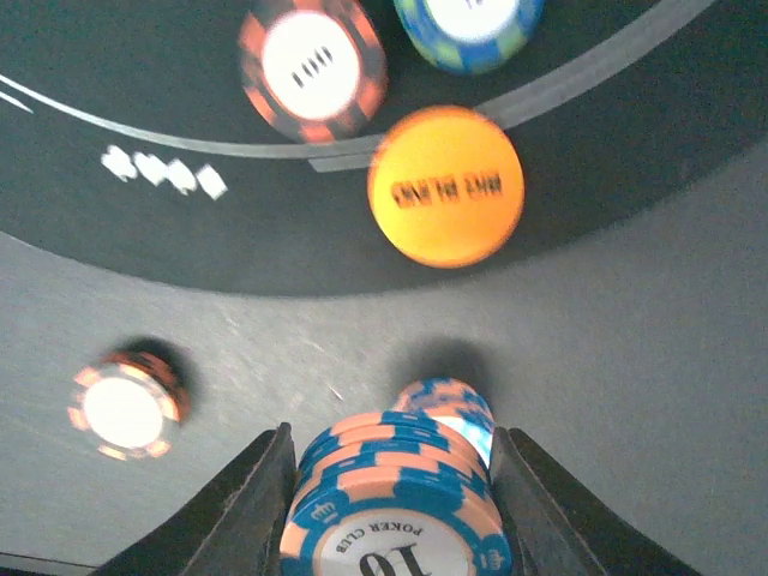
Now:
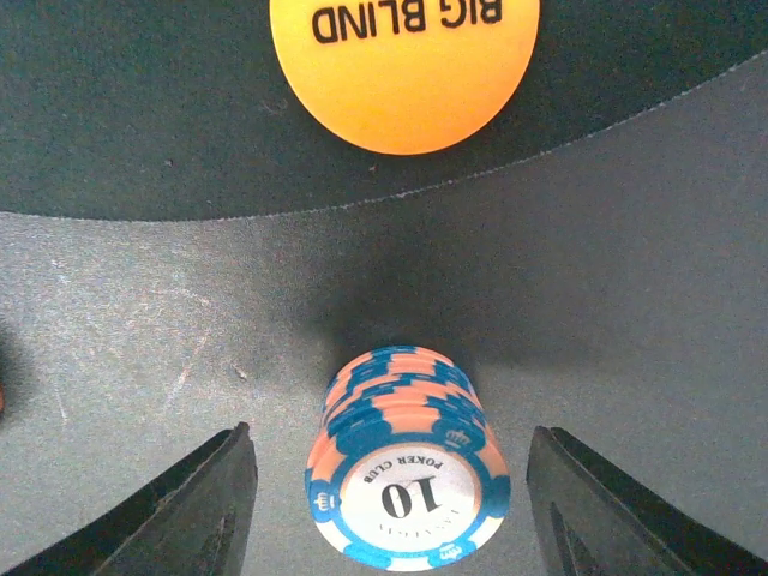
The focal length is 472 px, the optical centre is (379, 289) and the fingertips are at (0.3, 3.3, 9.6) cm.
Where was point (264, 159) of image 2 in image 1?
[359, 263]
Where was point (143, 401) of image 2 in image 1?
[273, 410]
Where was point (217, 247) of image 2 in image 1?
[328, 315]
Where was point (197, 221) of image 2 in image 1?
[316, 298]
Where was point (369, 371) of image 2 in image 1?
[420, 393]
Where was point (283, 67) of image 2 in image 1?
[376, 218]
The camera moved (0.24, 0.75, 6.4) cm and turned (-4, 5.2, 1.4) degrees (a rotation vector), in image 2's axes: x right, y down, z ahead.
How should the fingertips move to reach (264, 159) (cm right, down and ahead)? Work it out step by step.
Same point in image 1: (359, 263)
Lens distortion: small
Corrected for the turn = (359, 263) rotated by (4, -5.2, -1.4) degrees = (314, 230)
Disparity in y = 230 − 159 = 71 px
Pixels from centre = 230 − 289 = -59 px
Depth = (focal length × move down − pixels from centre × move ahead) ÷ disparity = (472 × 0.75 − (-59) × 6.4) ÷ 71 = (354 − (-377.6)) ÷ 71 = 731.6 ÷ 71 = 10.3 cm
Right of the camera = (x − centre x) × depth ÷ focal length = (264 − 379) × 10.3 ÷ 472 = -2.5 cm
Down from the camera = (y − centre y) × depth ÷ focal length = (159 − 289) × 10.3 ÷ 472 = -2.8 cm
Offset = (right, down, depth) − fingertips = (-2.5, -2.8, 10.3) − (0.3, 3.3, 9.6) = (-2.8, -6.1, 0.7) cm
Between the fingers? no
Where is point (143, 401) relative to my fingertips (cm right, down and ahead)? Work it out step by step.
Same point in image 1: (273, 410)
Lens distortion: small
Corrected for the turn = (273, 410) rotated by (4, -5.2, -1.4) degrees = (232, 381)
Disparity in x = 232 − 143 = 89 px
Pixels from centre = 232 − 379 = -147 px
Depth = (focal length × move right − pixels from centre × move ahead) ÷ disparity = (472 × 0.24 − (-147) × 6.4) ÷ 89 = (113.28 − (-940.8)) ÷ 89 = 1054.08 ÷ 89 = 11.8 cm
Right of the camera = (x − centre x) × depth ÷ focal length = (143 − 379) × 11.8 ÷ 472 = -5.9 cm
Down from the camera = (y − centre y) × depth ÷ focal length = (401 − 289) × 11.8 ÷ 472 = 2.8 cm
Offset = (right, down, depth) − fingertips = (-5.9, 2.8, 11.8) − (0.3, 3.3, 9.6) = (-6.2, -0.5, 2.2) cm
Between the fingers? no
